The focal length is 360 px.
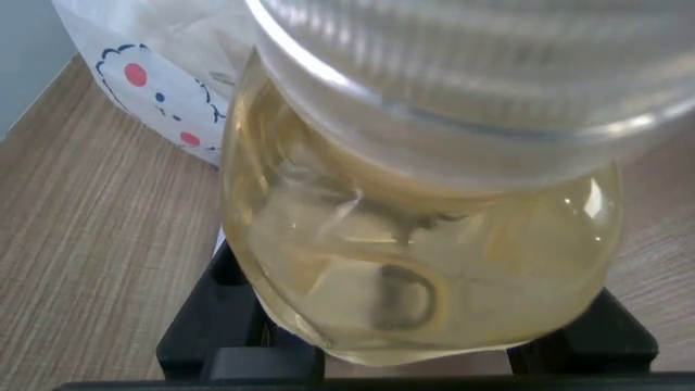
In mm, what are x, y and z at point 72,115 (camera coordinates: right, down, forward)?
(-174, -50, 224)

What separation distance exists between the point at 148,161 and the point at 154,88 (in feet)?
0.156

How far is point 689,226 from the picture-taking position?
0.308m

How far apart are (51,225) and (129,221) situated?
35 mm

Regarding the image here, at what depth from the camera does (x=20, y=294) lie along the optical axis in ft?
0.521

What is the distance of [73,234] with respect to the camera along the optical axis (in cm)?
18.5

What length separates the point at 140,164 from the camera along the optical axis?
9.06 inches

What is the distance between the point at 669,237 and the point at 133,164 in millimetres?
435

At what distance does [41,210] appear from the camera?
183 millimetres

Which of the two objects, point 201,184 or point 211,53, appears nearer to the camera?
point 201,184

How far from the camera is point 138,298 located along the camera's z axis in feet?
0.606

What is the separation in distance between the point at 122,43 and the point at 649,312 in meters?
0.435

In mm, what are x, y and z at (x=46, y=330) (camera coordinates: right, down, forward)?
(-134, 61, 157)

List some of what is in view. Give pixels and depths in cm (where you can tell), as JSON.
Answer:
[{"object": "bottle", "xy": [424, 217]}, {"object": "bag", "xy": [162, 76], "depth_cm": 22.1}]

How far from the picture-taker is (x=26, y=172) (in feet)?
0.623

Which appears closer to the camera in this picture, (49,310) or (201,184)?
(49,310)

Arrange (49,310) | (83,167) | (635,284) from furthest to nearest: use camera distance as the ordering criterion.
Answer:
(635,284)
(83,167)
(49,310)

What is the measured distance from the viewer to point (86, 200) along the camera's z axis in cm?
19.8
